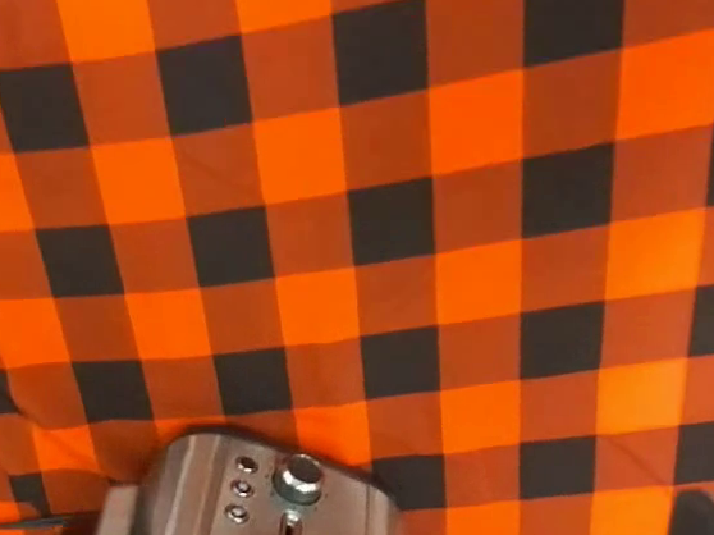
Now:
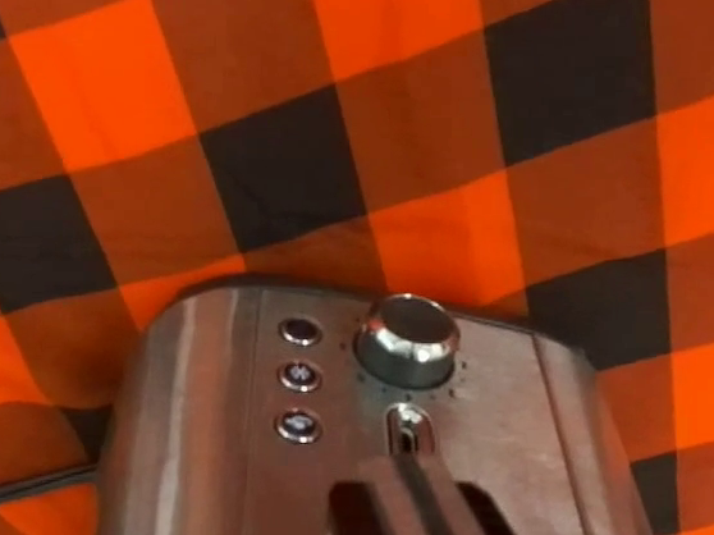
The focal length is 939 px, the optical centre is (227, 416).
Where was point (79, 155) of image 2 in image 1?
[148, 353]
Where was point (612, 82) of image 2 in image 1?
[420, 372]
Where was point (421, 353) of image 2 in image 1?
[303, 487]
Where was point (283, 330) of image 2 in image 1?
[238, 462]
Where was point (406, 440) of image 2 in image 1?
[289, 529]
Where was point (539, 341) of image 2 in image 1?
[370, 489]
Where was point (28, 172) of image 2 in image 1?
[119, 355]
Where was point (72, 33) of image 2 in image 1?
[158, 298]
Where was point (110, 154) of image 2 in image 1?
[164, 355]
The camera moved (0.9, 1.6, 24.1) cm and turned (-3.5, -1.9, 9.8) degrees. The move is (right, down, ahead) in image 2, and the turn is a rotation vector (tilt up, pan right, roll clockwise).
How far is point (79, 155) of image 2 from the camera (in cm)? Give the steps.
Match in image 1: (148, 353)
Lens distortion: small
Without the rotation = (148, 353) rotated by (3.5, 1.9, -9.8) degrees = (164, 307)
Parallax in y = 307 - 155 = 152 px
Pixels from centre = 307 - 416 = -109 px
Depth = (focal length * move down - pixels from centre * move ahead) / parallax = (939 * 1.6 - (-109) * 24.1) / 152 = (1502.4 - (-2626.9)) / 152 = 4129.3 / 152 = 27.2 cm
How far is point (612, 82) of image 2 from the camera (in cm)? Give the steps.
Match in image 1: (420, 372)
Lens distortion: small
Without the rotation = (420, 372) rotated by (3.5, 1.9, -9.8) degrees = (438, 279)
Parallax in y = 279 - 82 = 197 px
Pixels from centre = 279 - 416 = -137 px
Depth = (focal length * move down - pixels from centre * move ahead) / parallax = (939 * 1.6 - (-137) * 24.1) / 197 = (1502.4 - (-3301.7)) / 197 = 4804.1 / 197 = 24.4 cm
